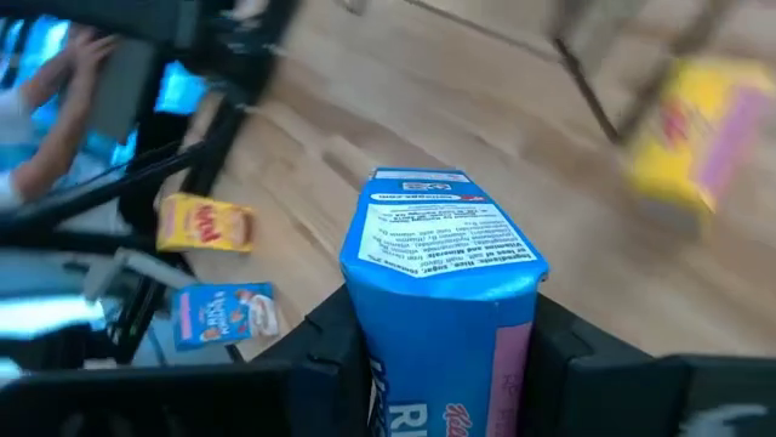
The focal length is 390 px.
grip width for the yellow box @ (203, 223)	0.073 metres
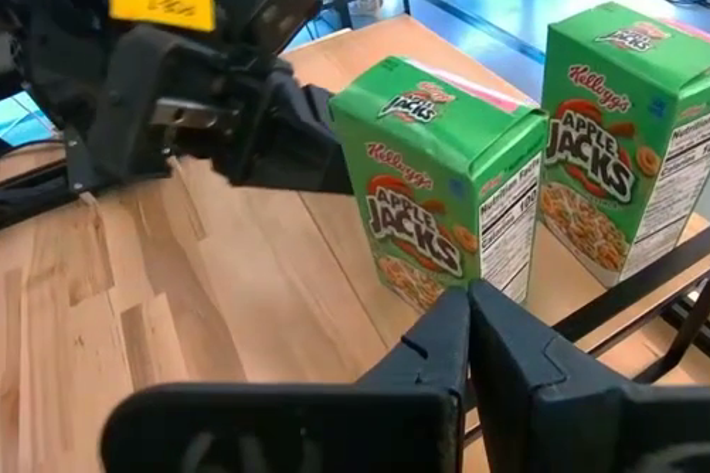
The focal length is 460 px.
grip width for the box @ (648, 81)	0.081 metres
